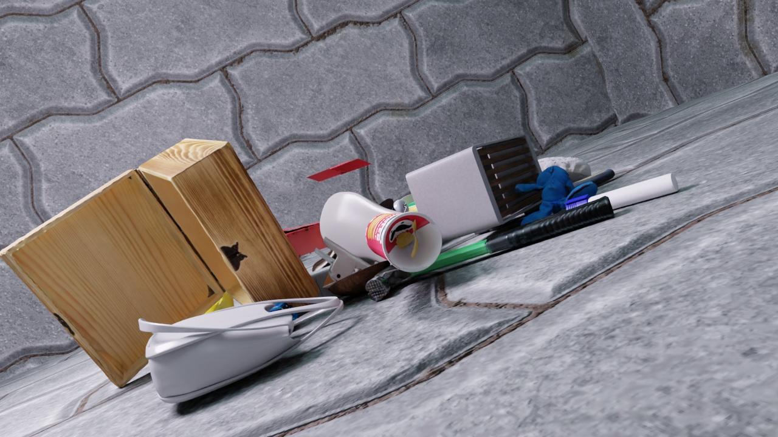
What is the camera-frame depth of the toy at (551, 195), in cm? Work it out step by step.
Edge pixels: (520, 222), (597, 186)
True size across the line of sight ≈ 12.5 cm
Size in pixels = √((597 - 520)² + (222 - 186)²) = 85 px
Focal length ≈ 560 px
Distance from the camera = focal length · true size / size in pixels = 560 · 12.5 / 85 = 82.4 cm
